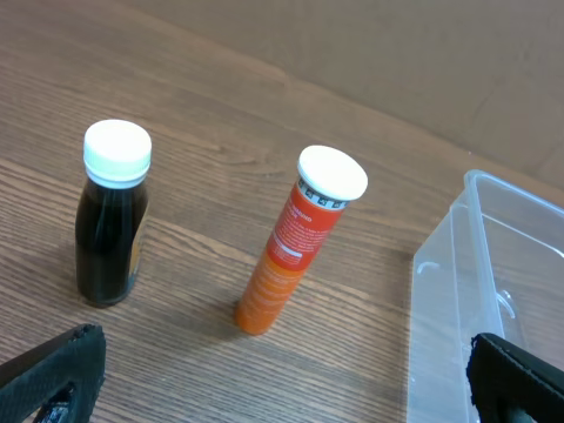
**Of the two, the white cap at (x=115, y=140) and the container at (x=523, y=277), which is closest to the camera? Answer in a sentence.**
Of the white cap at (x=115, y=140) and the container at (x=523, y=277), the shallower in depth is the white cap.

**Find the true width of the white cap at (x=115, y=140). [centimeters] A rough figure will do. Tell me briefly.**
Width-wise, the white cap at (x=115, y=140) comes in at 3 cm.

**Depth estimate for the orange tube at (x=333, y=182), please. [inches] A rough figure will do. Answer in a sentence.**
The distance from the camera to the orange tube at (x=333, y=182) is 6 in.

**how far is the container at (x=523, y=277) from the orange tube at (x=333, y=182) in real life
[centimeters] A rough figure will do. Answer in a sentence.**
The orange tube at (x=333, y=182) and the container at (x=523, y=277) are 30 cm apart.

